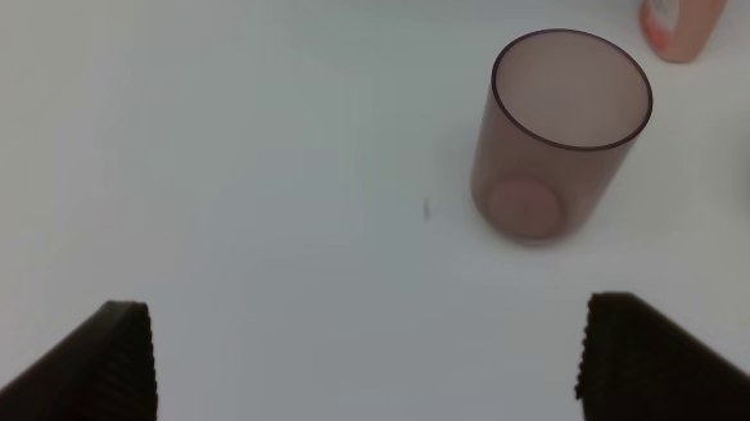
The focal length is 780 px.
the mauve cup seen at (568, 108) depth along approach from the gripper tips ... 24.9 centimeters
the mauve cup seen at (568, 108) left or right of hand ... right
